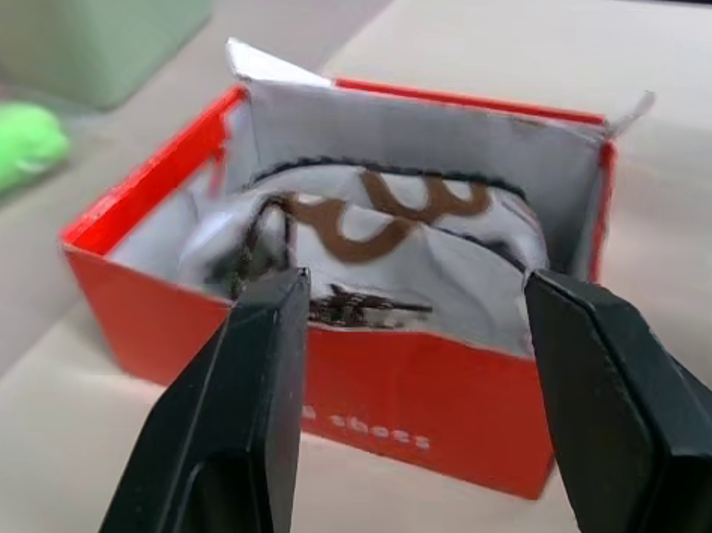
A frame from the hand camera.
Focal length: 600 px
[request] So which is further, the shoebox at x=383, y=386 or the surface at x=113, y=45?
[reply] surface at x=113, y=45
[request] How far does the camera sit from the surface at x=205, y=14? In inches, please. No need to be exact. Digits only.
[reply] 23
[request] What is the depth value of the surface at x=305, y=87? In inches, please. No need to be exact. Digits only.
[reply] 12
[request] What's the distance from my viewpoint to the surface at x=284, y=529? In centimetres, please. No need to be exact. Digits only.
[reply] 7
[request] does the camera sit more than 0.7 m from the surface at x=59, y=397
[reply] nope
